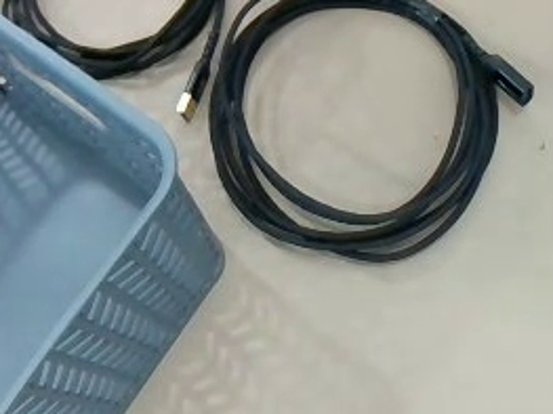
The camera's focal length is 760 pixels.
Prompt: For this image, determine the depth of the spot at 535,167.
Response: Approximately 0.402 m

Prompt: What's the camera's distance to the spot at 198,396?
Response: Approximately 0.397 m

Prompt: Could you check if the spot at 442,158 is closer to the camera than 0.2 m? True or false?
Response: False

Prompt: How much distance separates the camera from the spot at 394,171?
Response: Approximately 0.417 m

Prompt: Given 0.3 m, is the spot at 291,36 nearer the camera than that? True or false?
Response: False

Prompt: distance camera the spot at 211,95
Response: Approximately 0.438 m

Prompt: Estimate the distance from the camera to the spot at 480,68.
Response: Approximately 0.414 m

